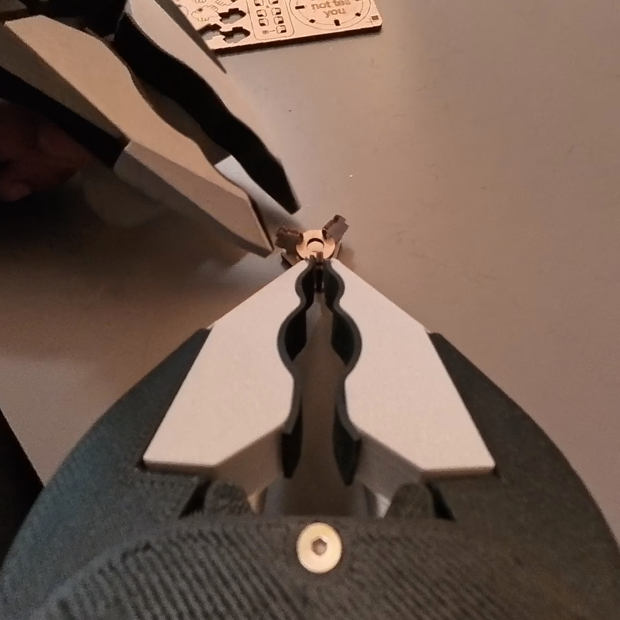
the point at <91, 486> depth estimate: 2.5 inches
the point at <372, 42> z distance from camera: 8.9 inches
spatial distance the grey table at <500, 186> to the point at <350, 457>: 6.8 inches
